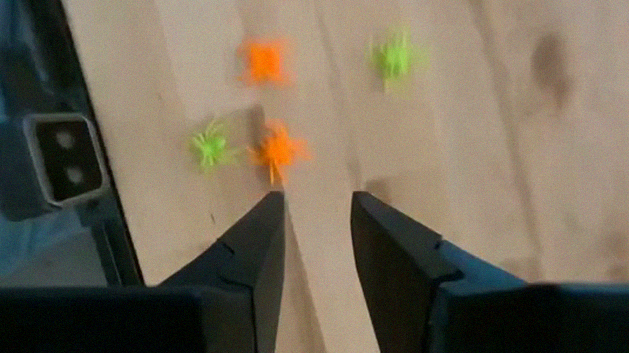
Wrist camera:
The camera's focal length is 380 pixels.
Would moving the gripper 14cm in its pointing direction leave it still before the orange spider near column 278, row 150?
no
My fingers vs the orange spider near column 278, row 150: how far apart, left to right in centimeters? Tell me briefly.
1.5cm left, roughly.
